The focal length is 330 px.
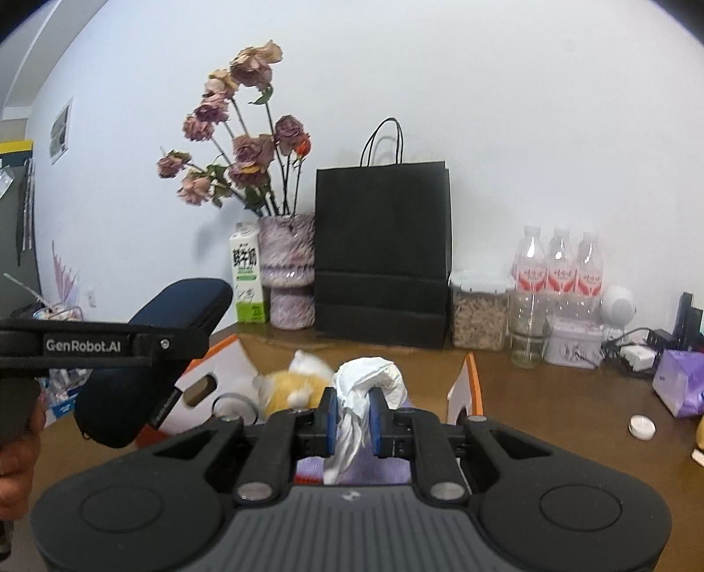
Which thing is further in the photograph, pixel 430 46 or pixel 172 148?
pixel 172 148

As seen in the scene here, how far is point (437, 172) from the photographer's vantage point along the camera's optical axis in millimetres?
490

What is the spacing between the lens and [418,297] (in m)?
0.570

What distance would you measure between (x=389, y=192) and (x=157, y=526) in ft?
1.877

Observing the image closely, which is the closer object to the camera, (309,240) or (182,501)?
(182,501)

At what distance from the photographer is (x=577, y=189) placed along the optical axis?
1.630 feet

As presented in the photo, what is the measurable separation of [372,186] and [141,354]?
1.682 ft

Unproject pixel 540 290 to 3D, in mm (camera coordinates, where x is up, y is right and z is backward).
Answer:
(49, 342, -530)

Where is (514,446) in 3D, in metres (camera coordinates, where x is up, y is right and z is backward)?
(-0.034, 0.043, -0.075)

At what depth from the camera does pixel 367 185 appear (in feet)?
1.827

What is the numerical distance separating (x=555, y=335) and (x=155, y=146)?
123.9 centimetres

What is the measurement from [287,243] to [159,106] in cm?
79.6

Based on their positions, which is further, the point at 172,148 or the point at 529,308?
the point at 172,148

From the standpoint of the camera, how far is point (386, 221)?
56.0 cm

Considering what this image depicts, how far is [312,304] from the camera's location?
70.6 cm

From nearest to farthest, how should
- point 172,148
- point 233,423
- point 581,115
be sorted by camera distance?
1. point 233,423
2. point 581,115
3. point 172,148

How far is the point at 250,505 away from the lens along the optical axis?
5.2 cm

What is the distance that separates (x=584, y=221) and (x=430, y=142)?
0.352 meters

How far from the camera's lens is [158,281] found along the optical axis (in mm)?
1003

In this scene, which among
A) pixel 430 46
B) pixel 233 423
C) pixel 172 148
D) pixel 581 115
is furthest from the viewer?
pixel 172 148

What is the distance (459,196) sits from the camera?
59.7 cm

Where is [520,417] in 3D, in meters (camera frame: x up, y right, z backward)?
(-0.126, 0.210, -0.360)

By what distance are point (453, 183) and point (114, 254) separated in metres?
1.300
